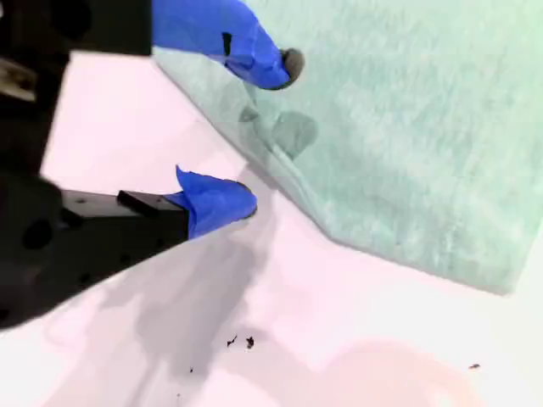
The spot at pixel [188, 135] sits 19.4 cm from the camera.
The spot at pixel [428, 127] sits 16.2 cm from the camera.
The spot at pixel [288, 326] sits 14.5 cm from the camera.
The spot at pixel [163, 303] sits 16.3 cm from the camera.
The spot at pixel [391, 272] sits 14.4 cm from the camera.
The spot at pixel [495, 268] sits 13.3 cm from the camera.
